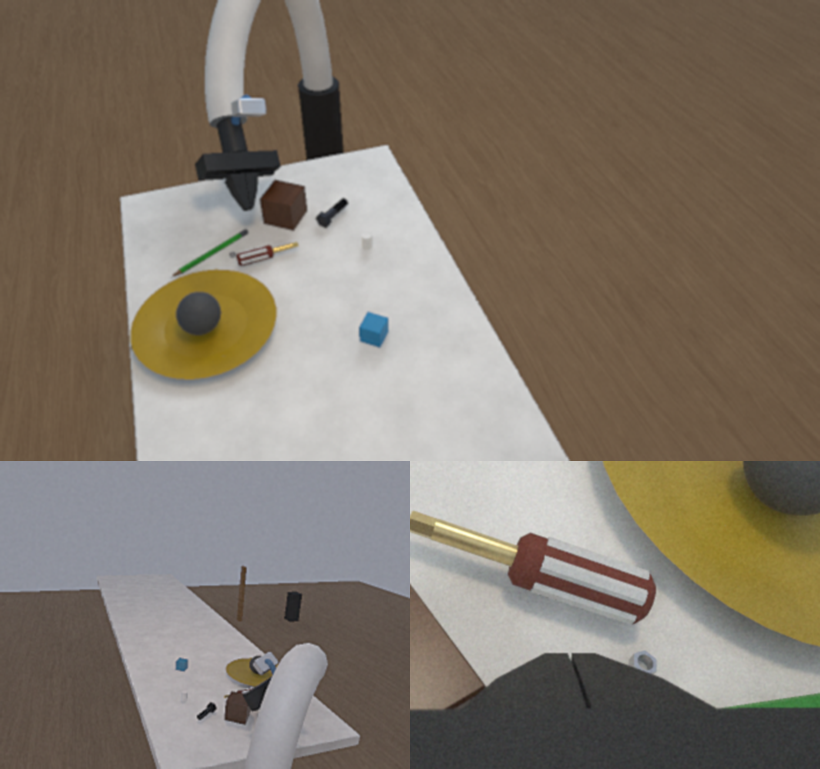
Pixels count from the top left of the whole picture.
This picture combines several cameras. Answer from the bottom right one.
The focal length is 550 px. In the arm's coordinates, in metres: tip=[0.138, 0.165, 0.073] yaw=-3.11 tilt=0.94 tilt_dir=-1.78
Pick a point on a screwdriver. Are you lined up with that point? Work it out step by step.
Screwdriver: at (554, 569)
Spot straight below the gripper: (516, 743)
Offset right in the picture ≈ 0.008 m
Offset up in the picture ≈ 0.060 m
Picture right, in the arm's axes = (cos(yaw), sin(yaw)) = (cos(-3.11), sin(-3.11)) = (-1.000, -0.032)
Picture up, in the arm's axes = (-sin(yaw), cos(yaw)) = (0.032, -1.000)
Move = offset right × picture right + offset up × picture up = 0.008 × (-1.000, -0.032) + 0.060 × (0.032, -1.000) = (-0.006, -0.060) m
Goal = tip + move = (0.138, 0.165) + (-0.006, -0.060) = (0.132, 0.105) m
Length of the move = √((-0.006)² + (-0.060)²) = 0.060 m
Lined up (within 0.02 m)? 0.060 ≥ 0.02, so no
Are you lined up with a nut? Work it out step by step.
Nut: at (644, 659)
Spot straight below the gripper: (516, 743)
Offset right in the picture ≈ 0.051 m
Offset up in the picture ≈ 0.038 m
Picture right, in the arm's axes = (cos(yaw), sin(yaw)) = (cos(-3.11), sin(-3.11)) = (-1.000, -0.032)
Picture up, in the arm's axes = (-sin(yaw), cos(yaw)) = (0.032, -1.000)
Move = offset right × picture right + offset up × picture up = 0.051 × (-1.000, -0.032) + 0.038 × (0.032, -1.000) = (-0.050, -0.040) m
Goal = tip + move = (0.138, 0.165) + (-0.050, -0.040) = (0.088, 0.125) m
Length of the move = √((-0.050)² + (-0.040)²) = 0.064 m
Lined up (within 0.02 m)? 0.064 ≥ 0.02, so no
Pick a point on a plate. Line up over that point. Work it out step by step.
Plate: at (746, 540)
Spot straight below the gripper: (516, 743)
Offset right in the picture ≈ 0.119 m
Offset up in the picture ≈ 0.117 m
Picture right, in the arm's axes = (cos(yaw), sin(yaw)) = (cos(-3.11), sin(-3.11)) = (-1.000, -0.032)
Picture up, in the arm's axes = (-sin(yaw), cos(yaw)) = (0.032, -1.000)
Move = offset right × picture right + offset up × picture up = 0.119 × (-1.000, -0.032) + 0.117 × (0.032, -1.000) = (-0.115, -0.121) m
Goal = tip + move = (0.138, 0.165) + (-0.115, -0.121) = (0.023, 0.044) m
Length of the move = √((-0.115)² + (-0.121)²) = 0.167 m
Lined up before moving (within 0.02 m)? 0.167 ≥ 0.02, so no
